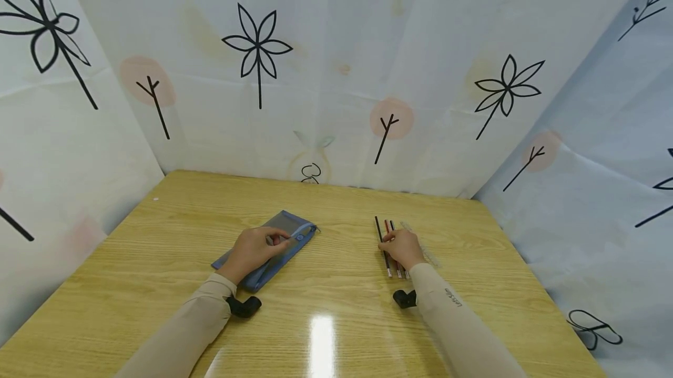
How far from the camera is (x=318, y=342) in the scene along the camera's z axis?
1.384 feet

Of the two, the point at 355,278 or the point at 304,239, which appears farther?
the point at 304,239

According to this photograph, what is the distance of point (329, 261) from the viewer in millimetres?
564

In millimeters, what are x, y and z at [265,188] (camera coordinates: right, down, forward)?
(-219, 1, 745)

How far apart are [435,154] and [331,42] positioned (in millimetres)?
419

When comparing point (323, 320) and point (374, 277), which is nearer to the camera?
point (323, 320)

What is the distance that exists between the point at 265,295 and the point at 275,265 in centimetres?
6.4

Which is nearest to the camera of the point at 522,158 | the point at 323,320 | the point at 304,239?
the point at 323,320

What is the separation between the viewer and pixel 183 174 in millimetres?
732

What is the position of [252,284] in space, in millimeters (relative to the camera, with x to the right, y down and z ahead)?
(-162, 202, 465)

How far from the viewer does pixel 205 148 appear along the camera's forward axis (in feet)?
2.277

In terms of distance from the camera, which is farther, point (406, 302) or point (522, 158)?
point (522, 158)

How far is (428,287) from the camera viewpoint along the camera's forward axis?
422 mm

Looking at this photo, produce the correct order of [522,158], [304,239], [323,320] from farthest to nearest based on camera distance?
[522,158], [304,239], [323,320]

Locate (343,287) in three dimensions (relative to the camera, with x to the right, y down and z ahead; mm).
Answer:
(11, 230, 514)

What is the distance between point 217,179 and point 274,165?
180 millimetres

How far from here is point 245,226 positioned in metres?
0.613

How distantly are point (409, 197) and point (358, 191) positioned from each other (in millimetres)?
168

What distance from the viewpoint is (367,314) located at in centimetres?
47.7

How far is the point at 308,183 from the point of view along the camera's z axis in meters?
0.785

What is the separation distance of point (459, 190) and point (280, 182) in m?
0.579

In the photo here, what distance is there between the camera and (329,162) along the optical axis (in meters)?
0.745

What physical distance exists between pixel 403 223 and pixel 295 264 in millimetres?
326
